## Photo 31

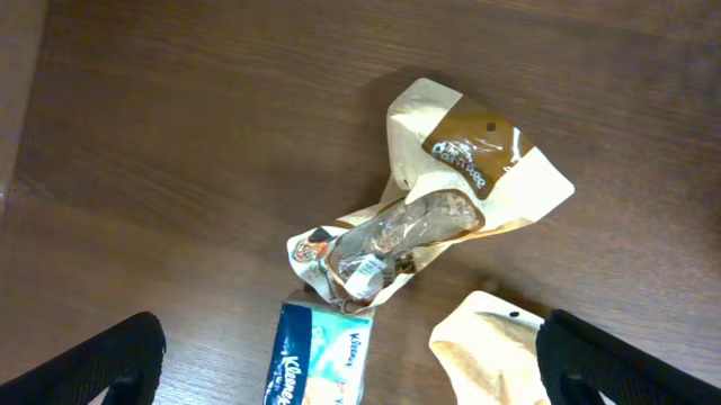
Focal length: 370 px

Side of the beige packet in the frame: right.
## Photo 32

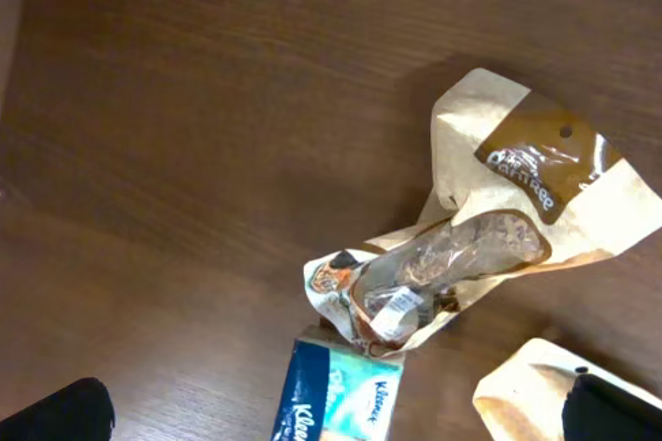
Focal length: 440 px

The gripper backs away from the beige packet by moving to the left.
